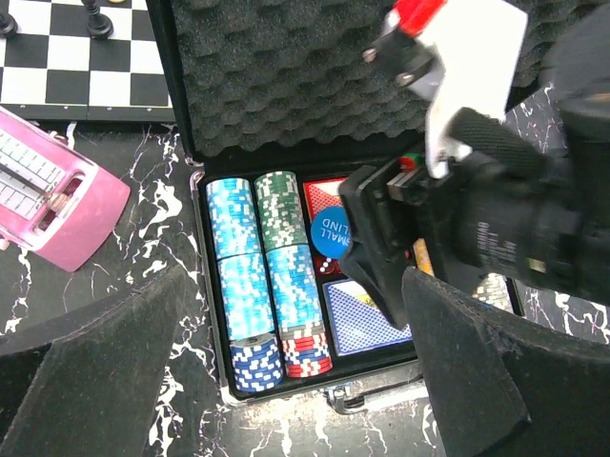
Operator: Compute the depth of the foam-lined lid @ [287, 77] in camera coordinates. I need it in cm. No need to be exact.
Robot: It's roughly 25cm from the lens.
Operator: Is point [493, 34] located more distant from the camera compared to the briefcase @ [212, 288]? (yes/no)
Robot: No.
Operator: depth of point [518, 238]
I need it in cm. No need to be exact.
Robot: 16cm, roughly.
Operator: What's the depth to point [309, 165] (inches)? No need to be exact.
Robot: Roughly 14in from the viewpoint.
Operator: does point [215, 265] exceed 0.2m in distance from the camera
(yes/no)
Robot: Yes.
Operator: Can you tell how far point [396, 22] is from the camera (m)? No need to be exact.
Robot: 0.15m.
